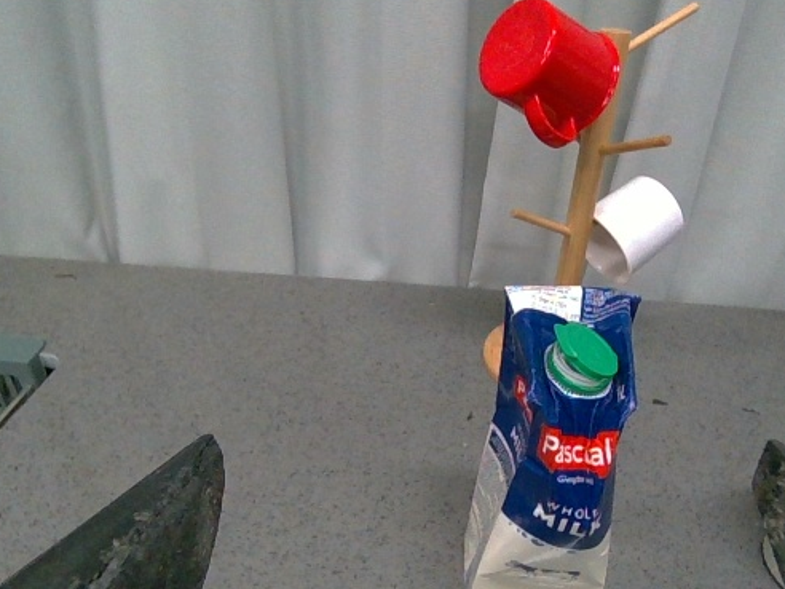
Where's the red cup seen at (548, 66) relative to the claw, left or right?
Right, judging by the image.
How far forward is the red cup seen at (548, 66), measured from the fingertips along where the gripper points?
The red cup seen at (548, 66) is 0.347 meters ahead.
